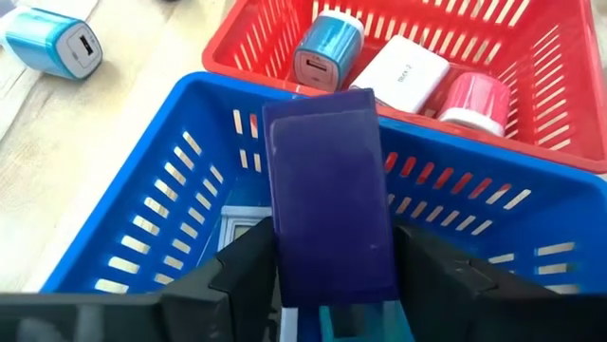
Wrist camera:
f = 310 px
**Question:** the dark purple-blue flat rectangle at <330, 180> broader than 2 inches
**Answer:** no

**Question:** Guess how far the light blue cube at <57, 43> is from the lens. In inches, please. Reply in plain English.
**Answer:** Along the camera's viewing axis, the light blue cube at <57, 43> is 6.3 inches out.

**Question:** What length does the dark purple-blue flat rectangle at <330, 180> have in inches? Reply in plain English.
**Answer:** At full length, the dark purple-blue flat rectangle at <330, 180> measures close to 2.4 inches.

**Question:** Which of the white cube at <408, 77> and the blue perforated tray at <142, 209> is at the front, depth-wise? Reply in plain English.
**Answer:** Of the white cube at <408, 77> and the blue perforated tray at <142, 209>, the camera is closer to the blue perforated tray.

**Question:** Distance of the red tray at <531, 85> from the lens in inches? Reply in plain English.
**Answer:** The estimated depth of the red tray at <531, 85> from the camera is 5.9 inches.

